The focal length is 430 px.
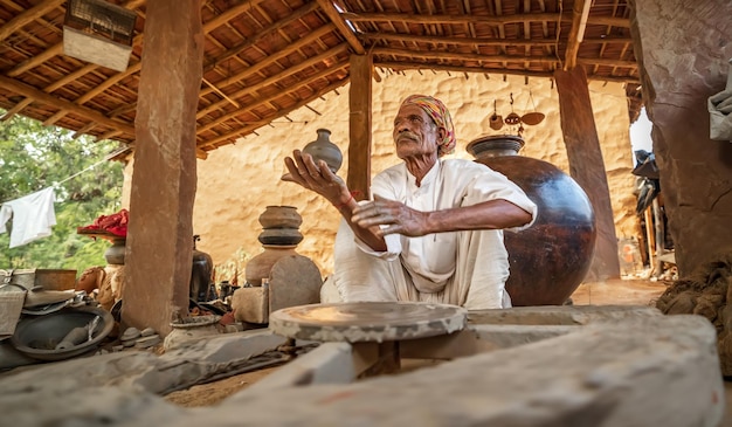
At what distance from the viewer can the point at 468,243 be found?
196 centimetres

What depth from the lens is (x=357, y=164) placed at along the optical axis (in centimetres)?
514

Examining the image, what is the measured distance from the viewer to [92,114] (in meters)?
5.50

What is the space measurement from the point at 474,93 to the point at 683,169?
24.1 ft

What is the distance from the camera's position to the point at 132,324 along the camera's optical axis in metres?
2.80

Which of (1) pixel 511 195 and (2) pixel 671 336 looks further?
(1) pixel 511 195

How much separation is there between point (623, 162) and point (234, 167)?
842 cm

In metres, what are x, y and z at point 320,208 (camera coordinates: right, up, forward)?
(-1.00, 0.10, 9.48)

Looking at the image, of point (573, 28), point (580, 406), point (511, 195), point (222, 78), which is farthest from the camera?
point (222, 78)

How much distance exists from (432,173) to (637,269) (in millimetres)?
7120

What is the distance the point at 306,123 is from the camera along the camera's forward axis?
9.72 m

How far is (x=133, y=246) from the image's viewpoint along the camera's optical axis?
111 inches

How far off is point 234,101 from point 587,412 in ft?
20.9

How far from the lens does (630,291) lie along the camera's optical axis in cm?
413

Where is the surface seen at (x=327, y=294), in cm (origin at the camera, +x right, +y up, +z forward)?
(-23, -48, 254)

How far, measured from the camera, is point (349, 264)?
204 centimetres

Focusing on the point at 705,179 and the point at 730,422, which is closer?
the point at 730,422

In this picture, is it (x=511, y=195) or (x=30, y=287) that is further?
(x=30, y=287)

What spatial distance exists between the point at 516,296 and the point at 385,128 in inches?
283

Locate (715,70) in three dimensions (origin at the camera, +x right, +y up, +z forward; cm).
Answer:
(185, 76, 226)

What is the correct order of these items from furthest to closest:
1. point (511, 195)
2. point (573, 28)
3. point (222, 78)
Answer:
point (222, 78) > point (573, 28) > point (511, 195)

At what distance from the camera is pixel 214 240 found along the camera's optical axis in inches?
380

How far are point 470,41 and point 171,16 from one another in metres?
3.28
